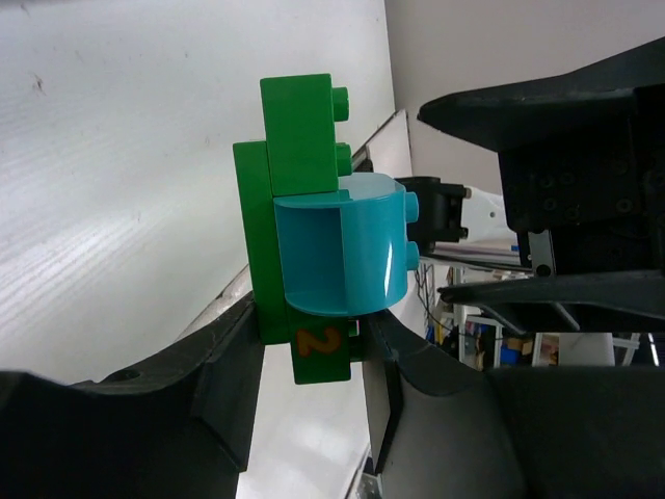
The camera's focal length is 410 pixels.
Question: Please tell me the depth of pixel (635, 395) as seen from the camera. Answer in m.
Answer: ~0.03 meters.

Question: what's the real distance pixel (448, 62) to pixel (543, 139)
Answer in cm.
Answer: ~55 centimeters.

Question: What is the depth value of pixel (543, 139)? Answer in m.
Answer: ~0.17 meters.

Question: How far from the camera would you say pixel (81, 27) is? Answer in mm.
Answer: ~220 millimeters.

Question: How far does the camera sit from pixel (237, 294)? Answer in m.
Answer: ~0.36 meters.

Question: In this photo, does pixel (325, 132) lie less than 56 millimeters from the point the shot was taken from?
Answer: No.

